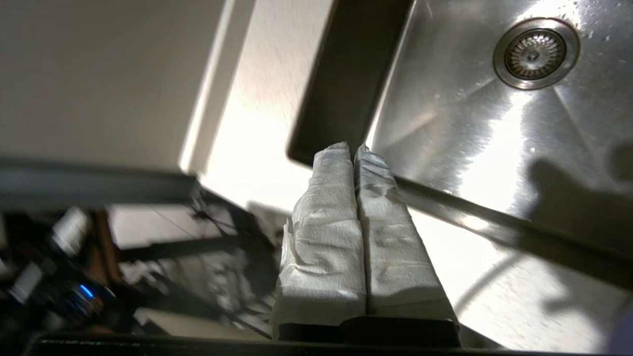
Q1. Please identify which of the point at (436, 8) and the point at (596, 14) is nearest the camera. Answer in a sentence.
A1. Of the point at (436, 8) and the point at (596, 14), the lower depth value goes to the point at (596, 14).

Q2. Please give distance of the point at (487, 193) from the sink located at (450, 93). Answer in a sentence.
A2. A straight line from the point at (487, 193) to the sink located at (450, 93) would be 0.186 m long.

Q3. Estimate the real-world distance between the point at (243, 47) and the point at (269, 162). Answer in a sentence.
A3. The real-world distance between the point at (243, 47) and the point at (269, 162) is approximately 0.195 m.

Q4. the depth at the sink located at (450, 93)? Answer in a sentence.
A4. Measured from the camera, the sink located at (450, 93) is 0.583 m away.

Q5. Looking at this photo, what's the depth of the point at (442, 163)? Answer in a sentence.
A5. The range from the camera to the point at (442, 163) is 0.586 m.

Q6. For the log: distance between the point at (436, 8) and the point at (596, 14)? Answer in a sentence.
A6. The segment joining the point at (436, 8) and the point at (596, 14) has a length of 0.238 m.

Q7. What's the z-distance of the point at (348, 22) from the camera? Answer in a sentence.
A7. Seen from the camera, the point at (348, 22) lies at a depth of 0.501 m.

